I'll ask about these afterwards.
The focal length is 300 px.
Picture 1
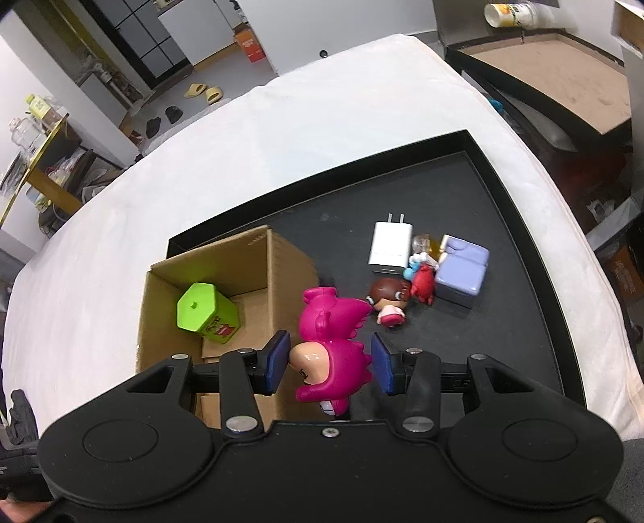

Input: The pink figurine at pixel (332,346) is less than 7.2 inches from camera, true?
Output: Yes
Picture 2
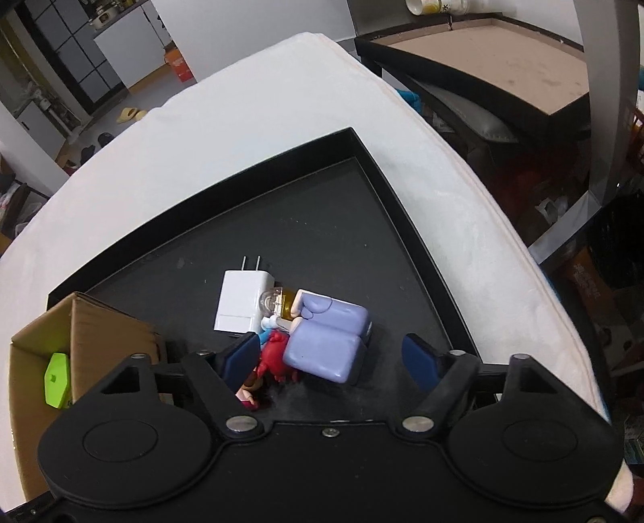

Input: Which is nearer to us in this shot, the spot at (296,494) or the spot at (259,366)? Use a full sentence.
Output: Comparing the spot at (296,494) and the spot at (259,366), the smaller distance from the camera belongs to the spot at (296,494).
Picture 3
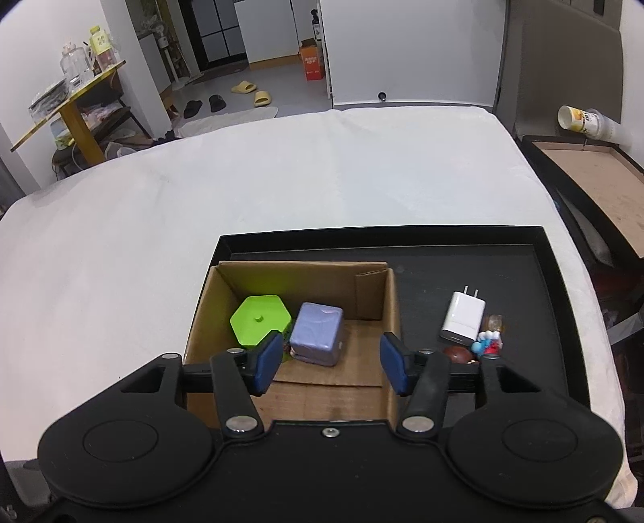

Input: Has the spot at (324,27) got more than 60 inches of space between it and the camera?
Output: No
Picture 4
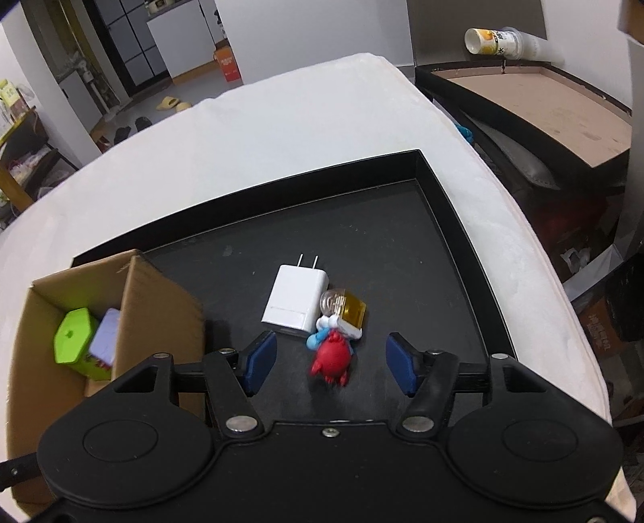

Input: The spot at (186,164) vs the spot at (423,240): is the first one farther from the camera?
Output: Yes
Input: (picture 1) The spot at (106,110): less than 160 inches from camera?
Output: Yes
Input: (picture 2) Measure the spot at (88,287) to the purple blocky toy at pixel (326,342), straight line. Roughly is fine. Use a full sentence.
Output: The estimated distance from the purple blocky toy at pixel (326,342) to the spot at (88,287) is 11 inches.
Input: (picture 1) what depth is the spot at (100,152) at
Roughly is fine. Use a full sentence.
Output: The camera's distance to the spot at (100,152) comes out to 49 inches.
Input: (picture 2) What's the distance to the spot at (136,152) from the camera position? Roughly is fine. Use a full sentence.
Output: Looking through the camera, the spot at (136,152) is about 15 inches away.
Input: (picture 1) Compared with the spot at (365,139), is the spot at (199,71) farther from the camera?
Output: Yes
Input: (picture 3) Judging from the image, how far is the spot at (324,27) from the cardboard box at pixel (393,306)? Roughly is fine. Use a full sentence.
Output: The segment joining the spot at (324,27) and the cardboard box at pixel (393,306) has a length of 53 inches.
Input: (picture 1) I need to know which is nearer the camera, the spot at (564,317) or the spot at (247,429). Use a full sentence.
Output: Between the spot at (247,429) and the spot at (564,317), the nearer to the camera turns out to be the spot at (247,429).
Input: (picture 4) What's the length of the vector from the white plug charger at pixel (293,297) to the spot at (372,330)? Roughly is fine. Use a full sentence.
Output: The spot at (372,330) lies at a distance from the white plug charger at pixel (293,297) of about 2 inches.
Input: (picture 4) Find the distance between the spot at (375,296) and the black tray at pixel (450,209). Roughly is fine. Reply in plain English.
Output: Straight-line distance, the spot at (375,296) to the black tray at pixel (450,209): 3 inches.
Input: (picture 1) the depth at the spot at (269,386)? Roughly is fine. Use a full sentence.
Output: From where the picture was taken, the spot at (269,386) is about 4 inches away.
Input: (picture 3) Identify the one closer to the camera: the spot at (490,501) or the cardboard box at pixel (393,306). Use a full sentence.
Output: Of the spot at (490,501) and the cardboard box at pixel (393,306), the shallower in depth is the spot at (490,501).
